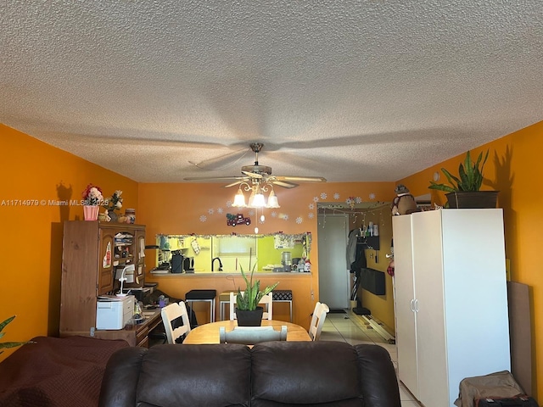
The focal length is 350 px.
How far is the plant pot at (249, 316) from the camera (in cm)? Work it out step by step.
Endpoints: (236, 315), (262, 315)
Physical size ≈ 22.8 cm
Size in pixels = 262 - 236 = 26 px
Depth = focal length × physical size / size in pixels = 350 × 22.8 / 26 = 306.9 cm
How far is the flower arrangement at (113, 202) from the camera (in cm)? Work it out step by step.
Endpoints: (117, 190), (117, 210)
Physical size ≈ 23.6 cm
Size in pixels = 210 - 190 = 20 px
Depth = focal length × physical size / size in pixels = 350 × 23.6 / 20 = 413.0 cm
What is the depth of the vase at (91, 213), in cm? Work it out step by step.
Endpoints: (83, 212), (99, 212)
Physical size ≈ 15.5 cm
Size in pixels = 99 - 83 = 16 px
Depth = focal length × physical size / size in pixels = 350 × 15.5 / 16 = 339.1 cm
